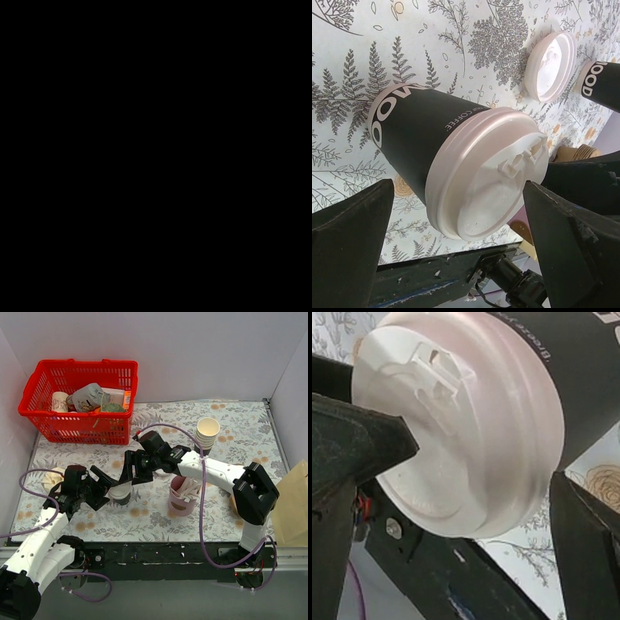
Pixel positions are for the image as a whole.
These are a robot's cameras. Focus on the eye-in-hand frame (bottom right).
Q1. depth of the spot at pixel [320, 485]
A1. About 14.9 cm

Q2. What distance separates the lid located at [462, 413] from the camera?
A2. About 14.3 cm

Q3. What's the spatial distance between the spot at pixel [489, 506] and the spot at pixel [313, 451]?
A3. About 5.6 cm

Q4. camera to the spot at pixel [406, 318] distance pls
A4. About 15.4 cm

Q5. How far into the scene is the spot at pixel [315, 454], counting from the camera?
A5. About 14.6 cm

